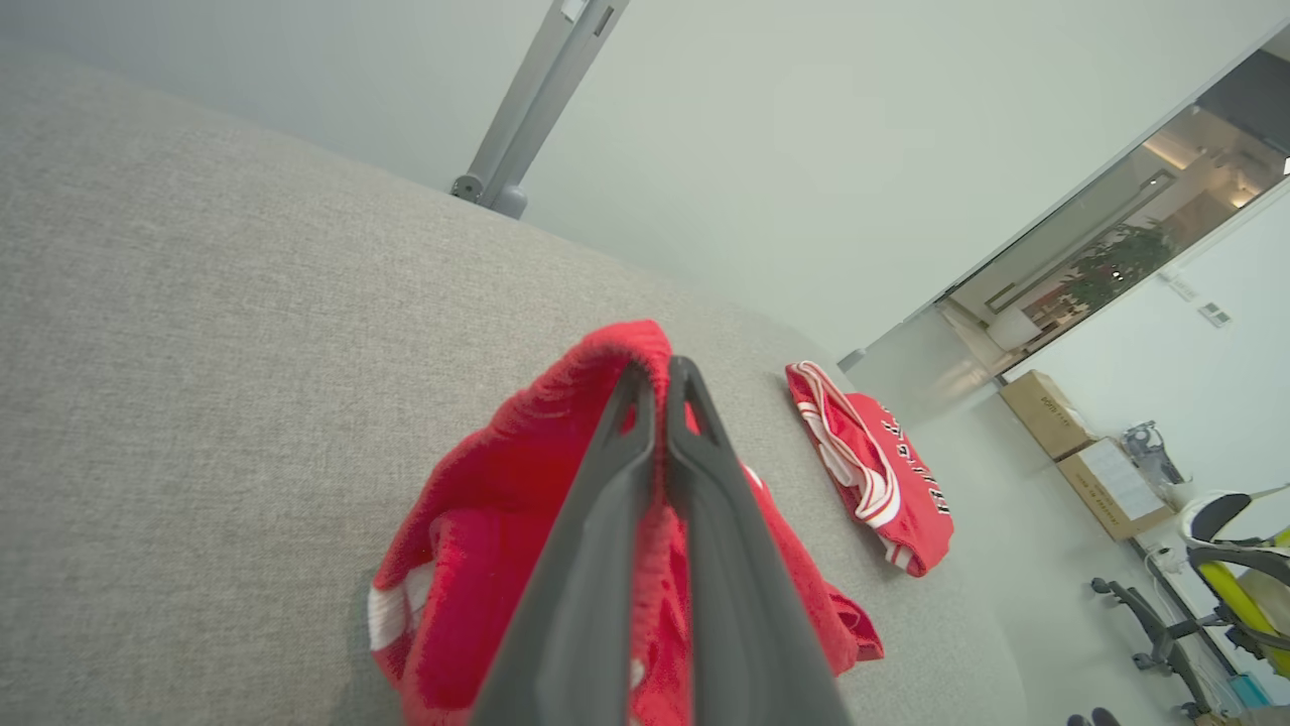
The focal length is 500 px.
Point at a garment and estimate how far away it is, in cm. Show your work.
Pixel: (880, 475)
Edge pixels: (804, 361), (937, 563)
Size in pixels = √((937 − 804)² + (563 − 361)²) = 242 px
Actual size ≈ 18.6 cm
Depth = focal length × actual size ÷ size in pixels = 500 × 18.6 ÷ 242 = 38.4 cm
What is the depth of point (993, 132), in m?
0.70
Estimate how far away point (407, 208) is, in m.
0.29
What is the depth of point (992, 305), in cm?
375.9
